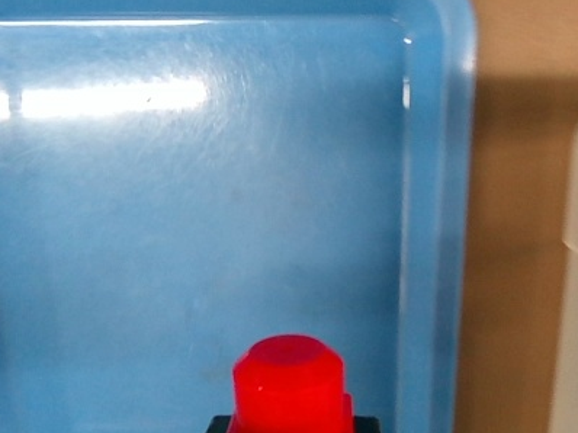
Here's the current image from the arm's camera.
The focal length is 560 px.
Tell me how far it is between the surface at (443, 23) and the surface at (0, 39). Answer in centimeters. Answer: 20.1
Estimate the real-world distance between the surface at (321, 291) and the surface at (555, 16). Answer in centimeters. Answer: 17.7
Depth comparison between the surface at (144, 411) and the surface at (443, 23): which is farther? Answer: surface at (144, 411)
